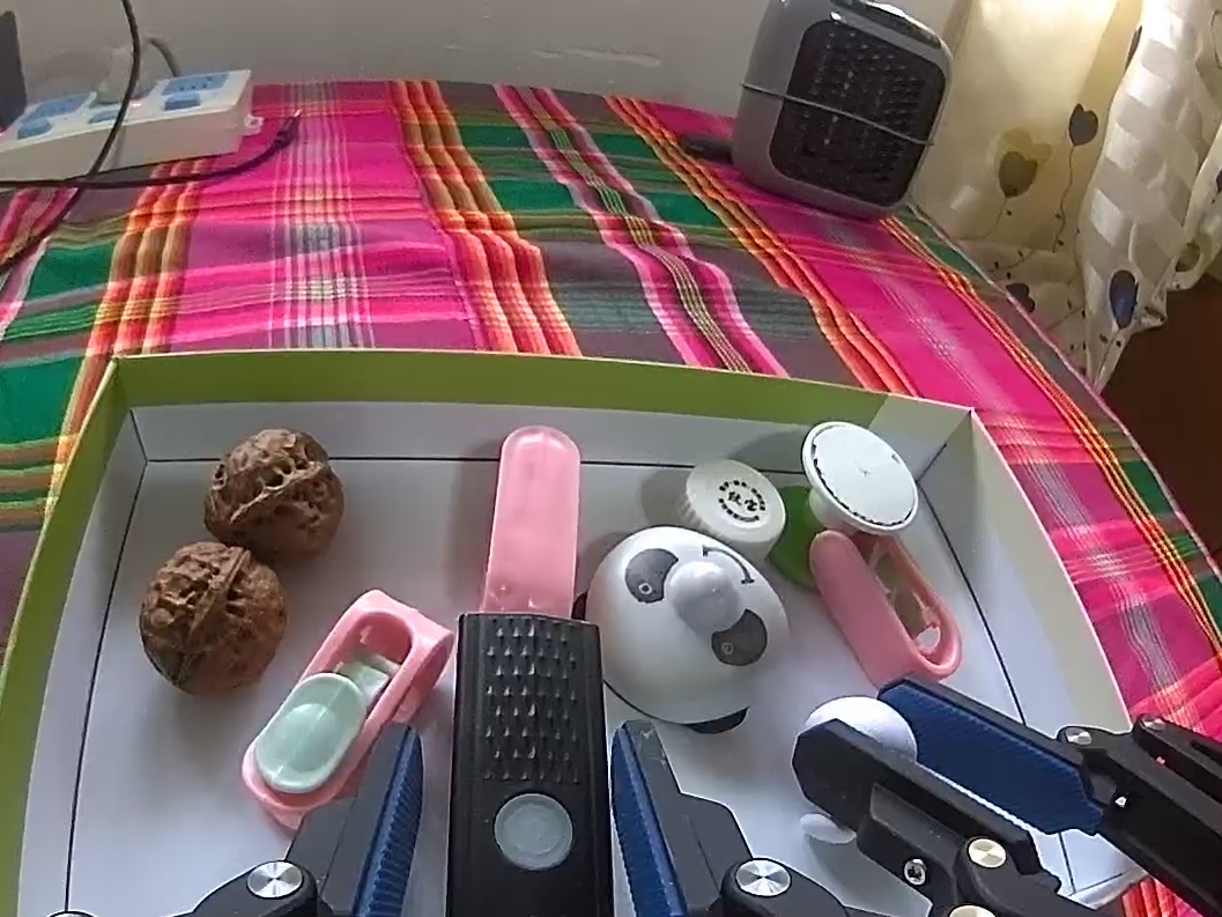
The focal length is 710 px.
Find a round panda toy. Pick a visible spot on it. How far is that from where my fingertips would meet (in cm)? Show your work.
Where the fingertips would meet: at (512, 746), depth ~ 13.1 cm
Round panda toy: at (690, 623), depth ~ 14.2 cm
Ahead = object depth - fingertip depth = 14.2 - 13.1 = 1.1 cm
Right of the fingertips ~ 3.6 cm
Down from the fingertips ~ -2.2 cm
Distance = sqrt(ahead**2 + right**2 + down**2) = sqrt(1.1**2 + 3.6**2 + (-2.2)**2) = 4.4 cm
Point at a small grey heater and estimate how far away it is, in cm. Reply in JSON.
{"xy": [845, 81], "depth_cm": 28.5}
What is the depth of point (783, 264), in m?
0.291
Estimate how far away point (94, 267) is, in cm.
21.7
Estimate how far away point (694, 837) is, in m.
0.088
